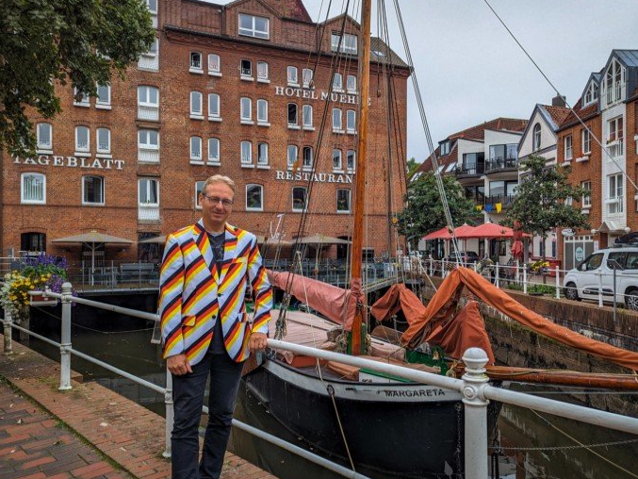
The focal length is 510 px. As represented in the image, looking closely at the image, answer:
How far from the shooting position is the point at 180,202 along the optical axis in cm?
3174

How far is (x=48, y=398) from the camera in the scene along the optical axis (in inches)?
220

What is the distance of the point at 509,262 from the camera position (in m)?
30.1

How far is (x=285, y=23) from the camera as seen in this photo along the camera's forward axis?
3530cm

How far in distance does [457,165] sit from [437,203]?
22260 mm

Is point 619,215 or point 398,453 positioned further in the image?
point 619,215

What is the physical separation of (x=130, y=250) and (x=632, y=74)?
2907 cm

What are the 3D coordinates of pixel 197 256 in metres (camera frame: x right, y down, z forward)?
(-0.71, 0.10, 2.98)

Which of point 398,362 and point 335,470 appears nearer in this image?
point 335,470

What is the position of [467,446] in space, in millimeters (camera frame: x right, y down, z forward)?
(687, 954, 2314)

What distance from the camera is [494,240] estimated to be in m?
41.4

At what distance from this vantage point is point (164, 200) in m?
31.4

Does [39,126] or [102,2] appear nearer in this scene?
[102,2]

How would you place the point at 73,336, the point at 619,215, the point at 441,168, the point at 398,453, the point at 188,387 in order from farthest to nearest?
the point at 441,168, the point at 619,215, the point at 73,336, the point at 398,453, the point at 188,387

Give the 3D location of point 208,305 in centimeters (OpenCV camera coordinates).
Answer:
(-64, 38, 295)

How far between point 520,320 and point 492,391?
5.60 m

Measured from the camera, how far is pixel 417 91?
10779 millimetres

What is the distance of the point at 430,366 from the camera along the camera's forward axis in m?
8.37

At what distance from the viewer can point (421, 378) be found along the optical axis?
2477 millimetres

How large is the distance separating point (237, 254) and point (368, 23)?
7.77 metres

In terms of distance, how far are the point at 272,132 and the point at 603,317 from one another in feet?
83.7

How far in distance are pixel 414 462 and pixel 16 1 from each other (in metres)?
7.98

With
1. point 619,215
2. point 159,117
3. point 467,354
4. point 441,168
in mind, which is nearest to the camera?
point 467,354
